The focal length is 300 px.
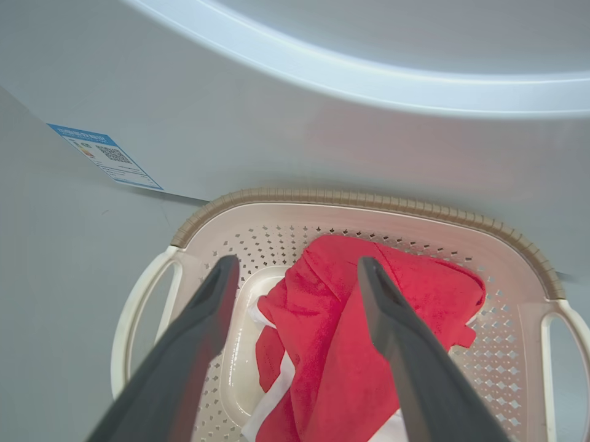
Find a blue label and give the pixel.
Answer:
(105, 156)

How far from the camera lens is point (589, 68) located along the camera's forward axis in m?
0.133

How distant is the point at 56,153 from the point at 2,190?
0.066m

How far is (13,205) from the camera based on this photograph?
318 millimetres

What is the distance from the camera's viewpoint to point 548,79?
0.143 m

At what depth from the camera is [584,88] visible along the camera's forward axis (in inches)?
5.40

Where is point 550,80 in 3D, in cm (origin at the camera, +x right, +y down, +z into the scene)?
(12.6, -7.0, 14.3)

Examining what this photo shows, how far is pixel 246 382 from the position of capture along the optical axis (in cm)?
27.4

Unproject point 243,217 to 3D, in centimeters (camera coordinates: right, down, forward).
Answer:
(-4.0, -0.2, 24.2)

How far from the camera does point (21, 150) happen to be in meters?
0.335

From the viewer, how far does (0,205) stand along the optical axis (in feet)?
1.037

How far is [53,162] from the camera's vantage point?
1.100 feet
